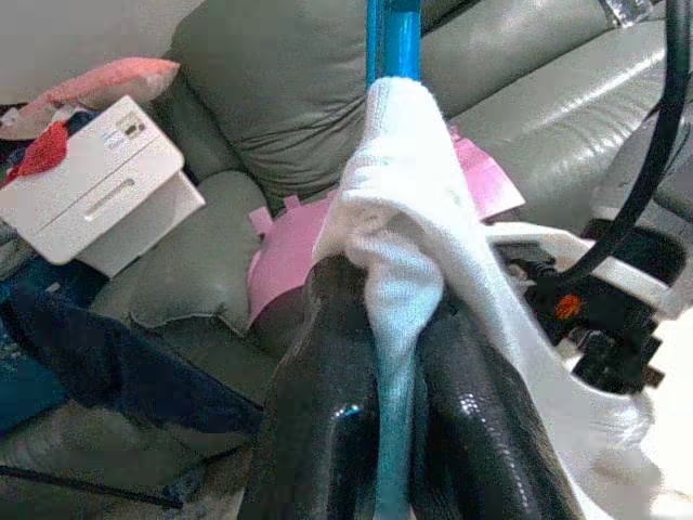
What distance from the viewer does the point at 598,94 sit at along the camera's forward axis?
0.909m

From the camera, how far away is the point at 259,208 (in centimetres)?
118.2

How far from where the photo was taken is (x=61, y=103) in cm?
103.1

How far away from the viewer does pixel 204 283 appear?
2.858 ft

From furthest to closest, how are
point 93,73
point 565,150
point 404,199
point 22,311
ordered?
point 93,73, point 565,150, point 22,311, point 404,199

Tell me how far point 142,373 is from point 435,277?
66.4 centimetres

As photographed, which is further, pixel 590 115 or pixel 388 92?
pixel 590 115

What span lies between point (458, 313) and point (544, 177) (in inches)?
32.85

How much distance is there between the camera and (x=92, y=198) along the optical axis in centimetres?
96.1

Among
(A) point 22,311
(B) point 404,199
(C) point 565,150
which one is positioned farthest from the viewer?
(C) point 565,150

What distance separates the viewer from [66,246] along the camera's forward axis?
0.939m

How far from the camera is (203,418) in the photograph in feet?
2.286

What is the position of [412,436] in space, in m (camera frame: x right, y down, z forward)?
(0.010, 0.026, 0.066)

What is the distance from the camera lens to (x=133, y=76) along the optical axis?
0.978 metres

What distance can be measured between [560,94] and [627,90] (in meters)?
0.139

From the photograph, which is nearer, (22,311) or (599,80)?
(22,311)

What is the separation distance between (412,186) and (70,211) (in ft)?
3.512

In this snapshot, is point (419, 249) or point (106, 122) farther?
point (106, 122)

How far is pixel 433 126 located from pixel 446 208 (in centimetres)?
1.8

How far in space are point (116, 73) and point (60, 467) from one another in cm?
90.2

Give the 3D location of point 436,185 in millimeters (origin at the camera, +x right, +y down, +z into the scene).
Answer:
(16, -13, 75)

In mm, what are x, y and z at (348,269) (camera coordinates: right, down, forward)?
(1, 1, 80)

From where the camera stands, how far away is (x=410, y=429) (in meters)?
0.066
